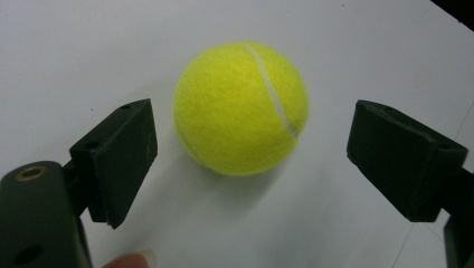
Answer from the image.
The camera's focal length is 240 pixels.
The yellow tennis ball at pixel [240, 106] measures 6.0 cm across.
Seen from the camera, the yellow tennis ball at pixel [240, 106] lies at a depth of 9.8 cm.
